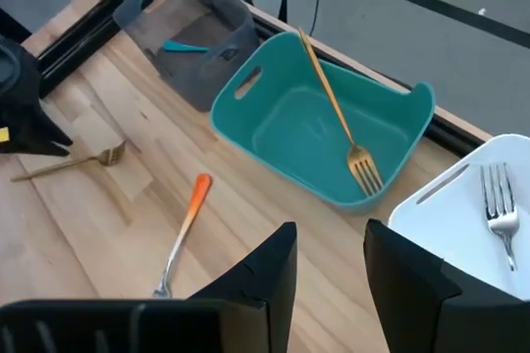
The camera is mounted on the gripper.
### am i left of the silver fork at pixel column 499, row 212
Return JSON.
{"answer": true}

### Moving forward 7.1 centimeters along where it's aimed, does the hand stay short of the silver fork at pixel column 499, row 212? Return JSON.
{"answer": true}

